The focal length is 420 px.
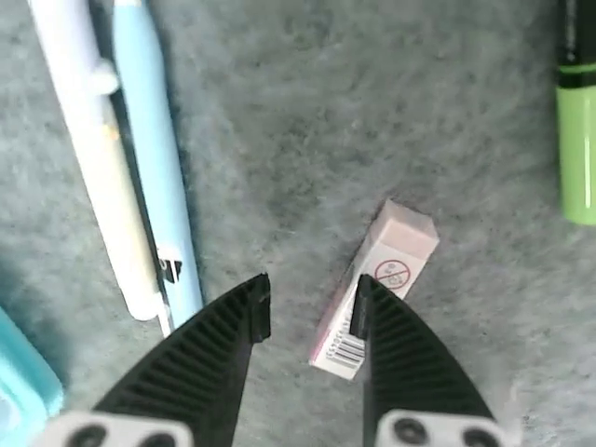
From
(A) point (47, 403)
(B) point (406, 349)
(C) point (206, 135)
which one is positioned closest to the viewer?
(B) point (406, 349)

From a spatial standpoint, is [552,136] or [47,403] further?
[47,403]

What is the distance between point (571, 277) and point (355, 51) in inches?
3.98

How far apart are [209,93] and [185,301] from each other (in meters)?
0.07

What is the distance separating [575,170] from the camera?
110 mm

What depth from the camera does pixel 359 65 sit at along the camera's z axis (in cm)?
10.8

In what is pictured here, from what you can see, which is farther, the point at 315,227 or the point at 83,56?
the point at 315,227

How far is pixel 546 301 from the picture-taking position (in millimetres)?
142

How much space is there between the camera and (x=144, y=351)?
0.524 feet

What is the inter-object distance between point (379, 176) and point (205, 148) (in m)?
0.05

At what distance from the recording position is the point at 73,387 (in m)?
0.17

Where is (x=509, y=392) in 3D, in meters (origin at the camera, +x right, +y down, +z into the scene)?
(0.079, 0.065, 0.164)

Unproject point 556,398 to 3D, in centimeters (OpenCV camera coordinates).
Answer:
(9.8, 6.8, 16.5)

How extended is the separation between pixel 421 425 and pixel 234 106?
3.46 inches

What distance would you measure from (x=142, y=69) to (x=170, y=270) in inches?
2.31

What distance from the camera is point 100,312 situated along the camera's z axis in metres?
0.15

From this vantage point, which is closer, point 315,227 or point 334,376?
point 315,227

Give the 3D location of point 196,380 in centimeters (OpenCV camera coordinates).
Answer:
(-2.3, 3.3, 8.8)

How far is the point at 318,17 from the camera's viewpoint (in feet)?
0.34

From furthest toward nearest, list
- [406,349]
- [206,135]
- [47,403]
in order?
[47,403] → [206,135] → [406,349]

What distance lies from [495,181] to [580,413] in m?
0.12

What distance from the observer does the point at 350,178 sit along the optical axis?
12.3 cm

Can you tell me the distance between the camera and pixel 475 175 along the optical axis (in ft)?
0.40
